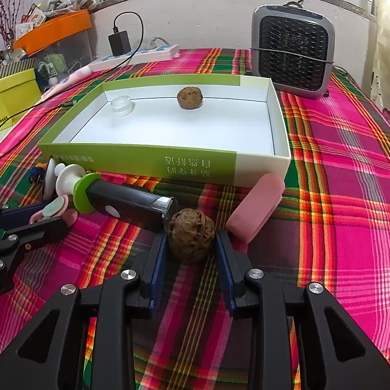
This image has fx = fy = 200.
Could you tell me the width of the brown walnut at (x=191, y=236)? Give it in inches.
1.0 inches
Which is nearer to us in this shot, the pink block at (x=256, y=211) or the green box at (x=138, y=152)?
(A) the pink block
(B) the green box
A
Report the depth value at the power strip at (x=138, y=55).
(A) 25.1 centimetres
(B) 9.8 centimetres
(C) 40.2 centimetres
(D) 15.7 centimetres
C
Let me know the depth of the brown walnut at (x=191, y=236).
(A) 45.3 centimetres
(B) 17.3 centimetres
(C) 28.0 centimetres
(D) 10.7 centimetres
D
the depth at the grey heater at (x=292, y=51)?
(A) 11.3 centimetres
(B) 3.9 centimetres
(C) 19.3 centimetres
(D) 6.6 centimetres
C
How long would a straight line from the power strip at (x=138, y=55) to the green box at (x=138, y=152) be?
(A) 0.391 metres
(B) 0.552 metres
A
